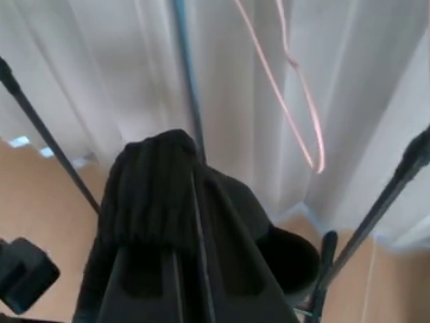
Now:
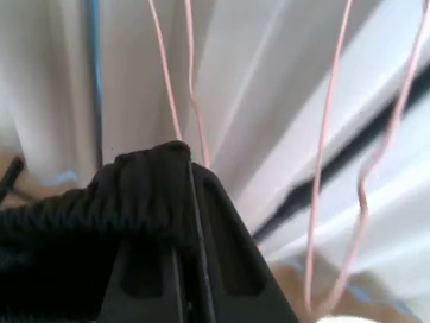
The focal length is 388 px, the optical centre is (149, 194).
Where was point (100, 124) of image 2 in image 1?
[199, 129]
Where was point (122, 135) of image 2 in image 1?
[222, 136]
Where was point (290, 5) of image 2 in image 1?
out of view
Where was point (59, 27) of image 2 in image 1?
[152, 48]
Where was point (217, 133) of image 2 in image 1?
[318, 115]
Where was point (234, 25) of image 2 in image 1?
[319, 1]
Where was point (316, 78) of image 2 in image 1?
[418, 31]
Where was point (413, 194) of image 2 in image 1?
out of view
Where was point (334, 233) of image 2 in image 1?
out of view
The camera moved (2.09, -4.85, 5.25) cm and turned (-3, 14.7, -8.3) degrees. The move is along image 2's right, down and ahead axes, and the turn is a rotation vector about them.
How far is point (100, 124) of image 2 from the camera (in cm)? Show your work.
Same point in image 1: (199, 129)
Lens distortion: small
Without the rotation = (199, 129) rotated by (3, -14.7, 8.3) degrees = (110, 109)
Parallax in y = 109 − 124 = -15 px
Pixels from centre = 109 − 194 = -85 px
Depth = (focal length × move down − pixels from centre × move ahead) / parallax = (388 × (-4.85) − (-85) × 5.25) / (-15) = (-1881.8 − (-446.25)) / (-15) = -1435.55 / (-15) = 95.7 cm
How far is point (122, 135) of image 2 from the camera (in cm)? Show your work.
Same point in image 1: (222, 136)
Lens distortion: small
Without the rotation = (222, 136) rotated by (3, -14.7, 8.3) degrees = (131, 120)
Parallax in y = 120 − 135 = -15 px
Pixels from centre = 120 − 194 = -74 px
Depth = (focal length × move down − pixels from centre × move ahead) / parallax = (388 × (-4.85) − (-74) × 5.25) / (-15) = (-1881.8 − (-388.5)) / (-15) = -1493.3 / (-15) = 99.6 cm
